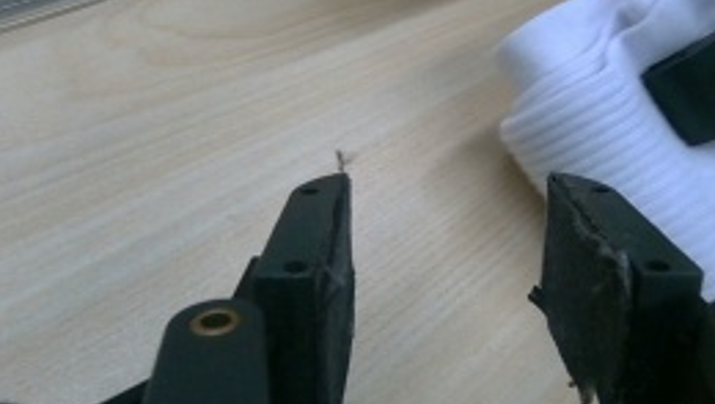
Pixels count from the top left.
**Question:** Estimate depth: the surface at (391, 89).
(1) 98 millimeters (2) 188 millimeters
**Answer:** 2

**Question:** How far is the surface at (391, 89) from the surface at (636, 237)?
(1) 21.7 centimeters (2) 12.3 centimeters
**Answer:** 2

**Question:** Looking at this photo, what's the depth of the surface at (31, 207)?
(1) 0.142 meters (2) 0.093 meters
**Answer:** 1

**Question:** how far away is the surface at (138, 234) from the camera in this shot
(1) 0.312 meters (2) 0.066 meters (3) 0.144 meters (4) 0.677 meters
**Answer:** 3

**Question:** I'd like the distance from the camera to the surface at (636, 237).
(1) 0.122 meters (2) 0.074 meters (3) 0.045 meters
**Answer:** 2

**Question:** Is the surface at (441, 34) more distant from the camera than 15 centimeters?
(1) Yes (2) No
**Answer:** 1

